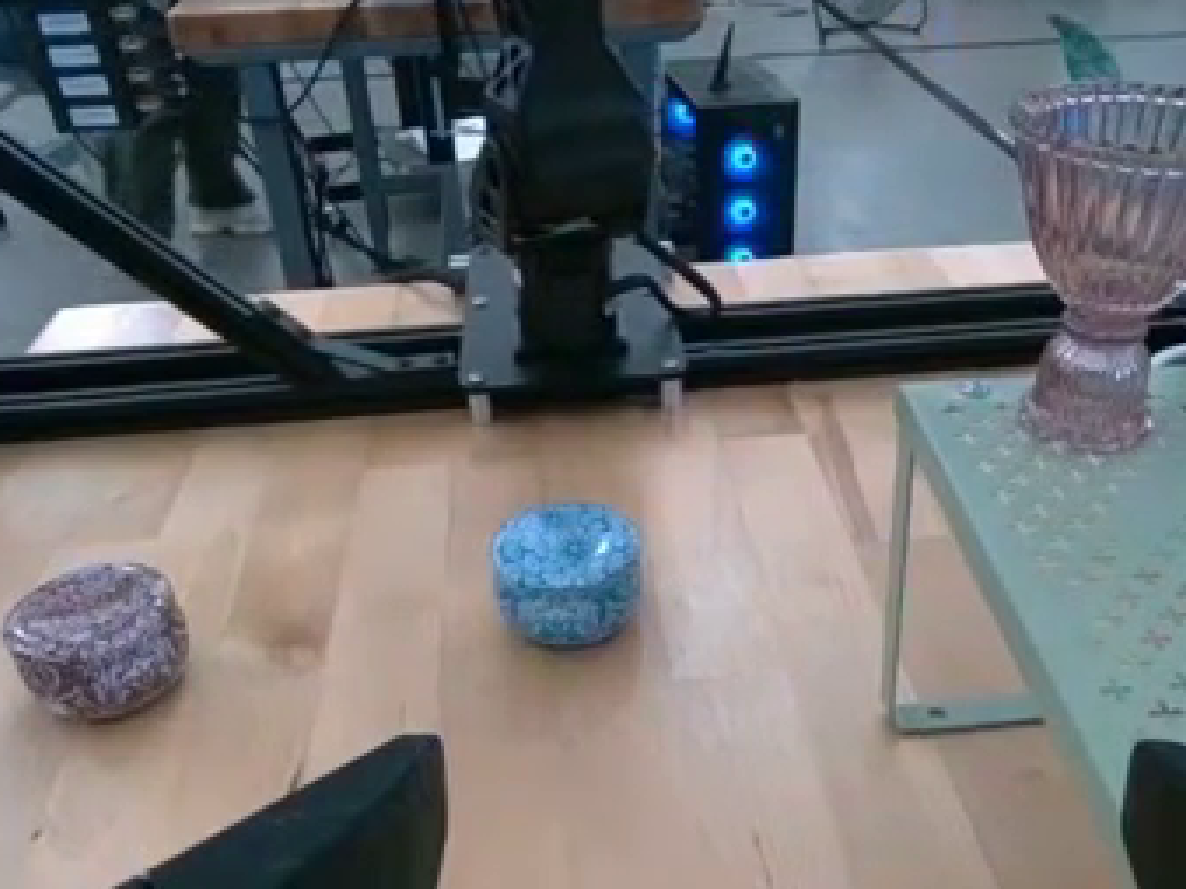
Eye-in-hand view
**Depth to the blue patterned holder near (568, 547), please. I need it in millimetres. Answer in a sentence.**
The range from the camera to the blue patterned holder near (568, 547) is 464 mm.

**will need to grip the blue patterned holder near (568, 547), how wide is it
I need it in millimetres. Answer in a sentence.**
To fit around the blue patterned holder near (568, 547), the fingers should spread 58 mm.

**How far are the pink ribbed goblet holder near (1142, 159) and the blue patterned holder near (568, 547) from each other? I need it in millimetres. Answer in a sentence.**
Taking depth into account, the pink ribbed goblet holder near (1142, 159) and the blue patterned holder near (568, 547) are 264 mm apart.

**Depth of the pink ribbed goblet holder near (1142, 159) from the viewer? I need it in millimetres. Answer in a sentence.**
From where the picture was taken, the pink ribbed goblet holder near (1142, 159) is about 270 mm away.

